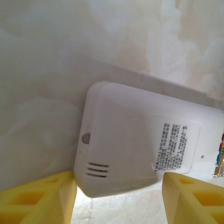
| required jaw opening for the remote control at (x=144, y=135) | 5 cm |
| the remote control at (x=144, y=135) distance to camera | 9 cm |
